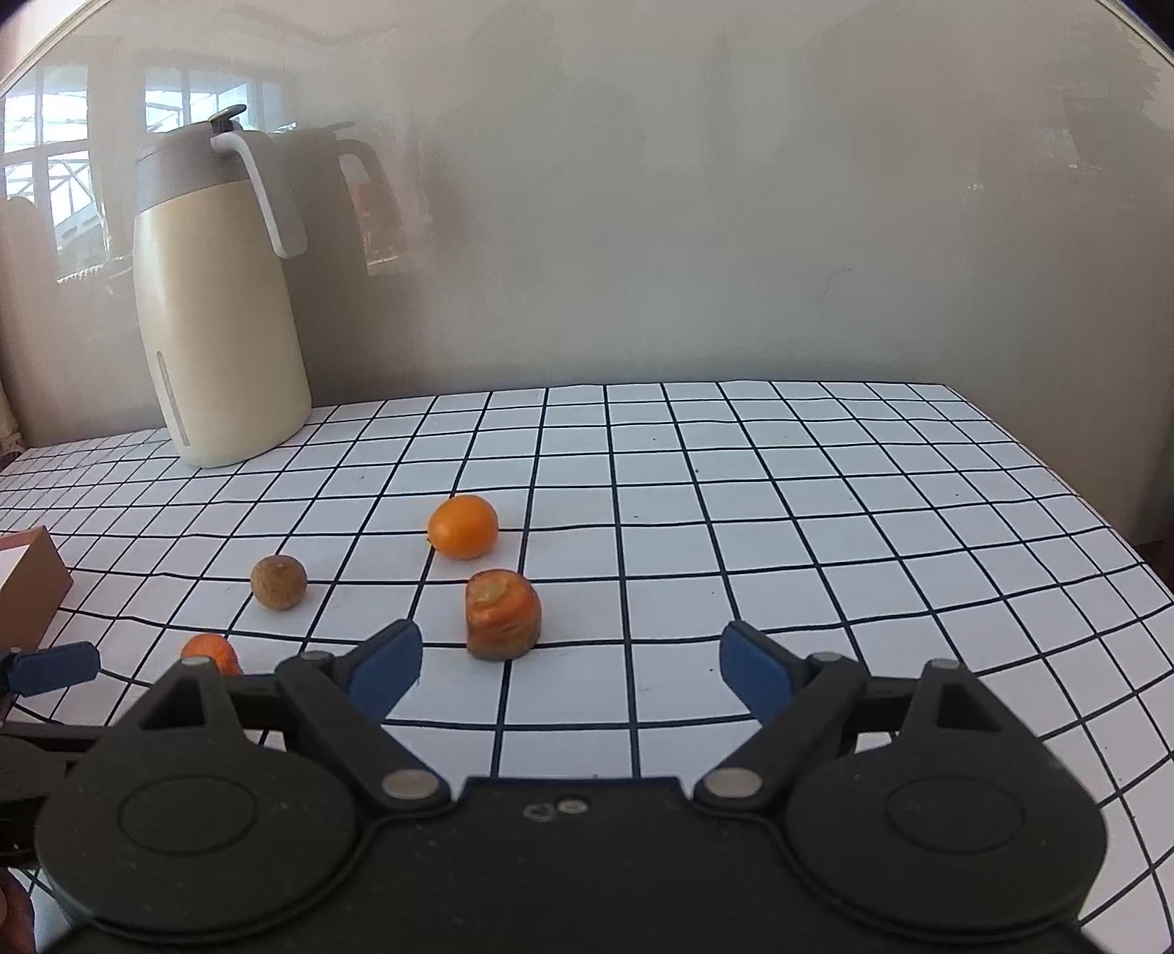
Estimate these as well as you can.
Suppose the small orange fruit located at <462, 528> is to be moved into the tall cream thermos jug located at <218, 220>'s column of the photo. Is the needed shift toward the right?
No.
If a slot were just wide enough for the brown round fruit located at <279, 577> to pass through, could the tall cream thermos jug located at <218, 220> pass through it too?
No.
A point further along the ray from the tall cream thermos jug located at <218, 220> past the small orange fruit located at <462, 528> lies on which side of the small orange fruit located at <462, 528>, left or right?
Right.
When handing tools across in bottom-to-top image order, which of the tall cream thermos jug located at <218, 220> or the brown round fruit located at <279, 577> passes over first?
The brown round fruit.
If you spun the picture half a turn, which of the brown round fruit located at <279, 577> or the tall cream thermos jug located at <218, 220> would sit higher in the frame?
The brown round fruit.
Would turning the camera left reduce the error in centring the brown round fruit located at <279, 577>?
Yes.
